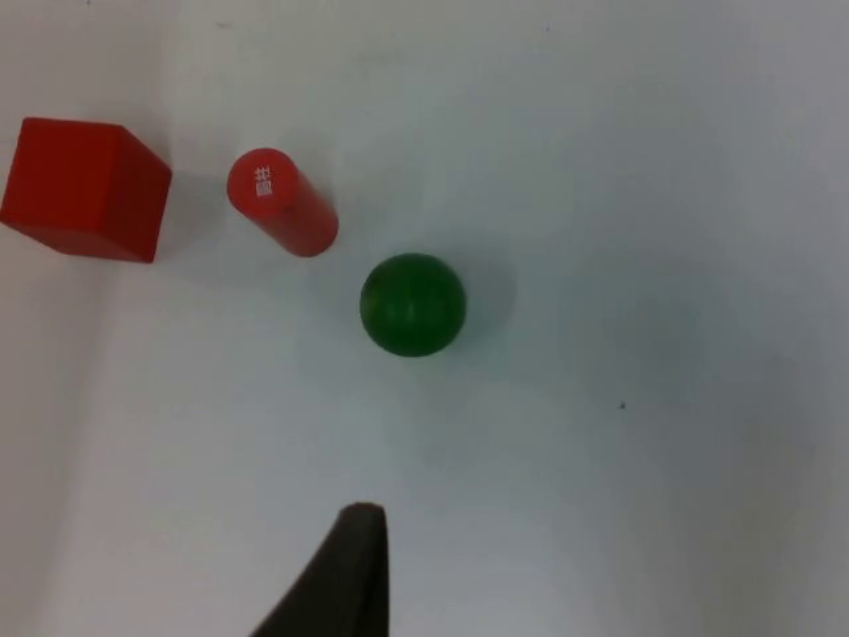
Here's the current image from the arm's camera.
Question: Across, is the green ball located at (414, 295) bigger than 10 centimetres?
Answer: nope

Question: Set the gripper width for the cylinder located at (269, 191): how wide is it? Measure in centimetres. Roughly is fine.
Answer: Maybe 3 centimetres.

Question: Tell me the distance between the camera and the green ball located at (414, 295). Measure in centimetres. Roughly is fine.
Answer: 32 centimetres, roughly.

